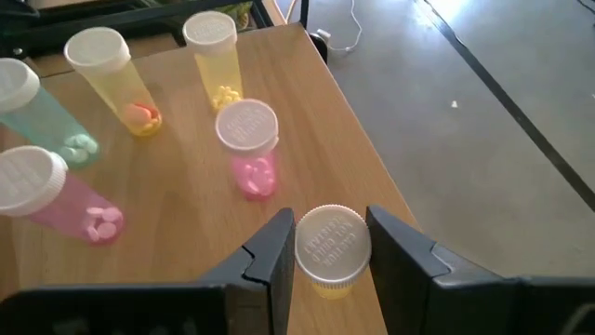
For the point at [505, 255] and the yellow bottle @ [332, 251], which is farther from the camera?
The point at [505, 255]
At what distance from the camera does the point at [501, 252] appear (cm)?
118.0 cm
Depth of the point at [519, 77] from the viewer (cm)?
164.4 cm
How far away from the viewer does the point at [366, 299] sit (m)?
0.155 m
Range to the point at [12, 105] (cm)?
13.0 cm
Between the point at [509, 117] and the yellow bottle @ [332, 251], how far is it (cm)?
177.0 cm
